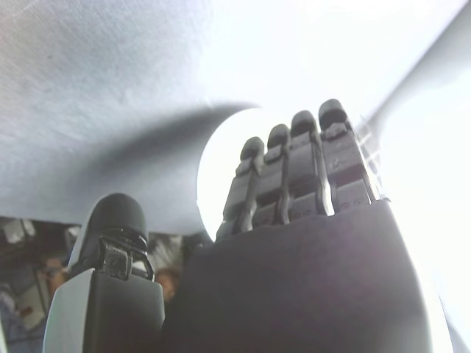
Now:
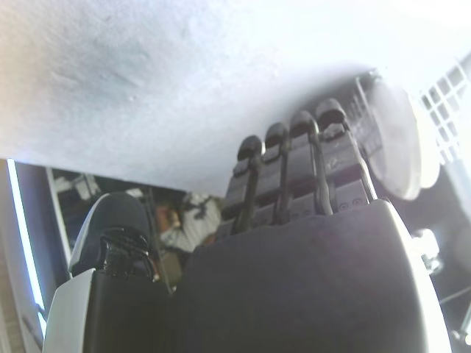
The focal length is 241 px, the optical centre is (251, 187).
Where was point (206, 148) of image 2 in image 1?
[151, 189]
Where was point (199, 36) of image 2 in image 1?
[137, 102]
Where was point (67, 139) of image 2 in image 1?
[0, 187]
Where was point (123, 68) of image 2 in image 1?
[62, 126]
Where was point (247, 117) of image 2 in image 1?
[191, 162]
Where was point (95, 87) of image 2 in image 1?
[33, 142]
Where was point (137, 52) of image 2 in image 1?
[77, 114]
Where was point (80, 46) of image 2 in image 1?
[20, 110]
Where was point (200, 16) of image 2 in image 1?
[136, 88]
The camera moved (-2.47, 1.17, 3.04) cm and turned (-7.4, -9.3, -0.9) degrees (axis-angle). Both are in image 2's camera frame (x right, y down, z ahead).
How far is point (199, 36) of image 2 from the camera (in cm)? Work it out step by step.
In image 1: (137, 102)
Lens distortion: small
With the camera's turn undone = (137, 102) rotated by (7.4, 9.3, 0.9) degrees = (179, 70)
Disparity in y = 70 - 36 = 34 px
Pixels from centre = 70 - 187 = -117 px
Depth = (focal length · move down - pixels from centre · move ahead) / disparity = (241 · 1.17 - (-117) · 3.04) / 34 = (281.97 - (-355.68)) / 34 = 637.65 / 34 = 18.8 cm
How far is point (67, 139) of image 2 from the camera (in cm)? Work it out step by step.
In image 1: (0, 187)
Lens distortion: too large to triangulate
Depth by eye ≈ 24.0 cm
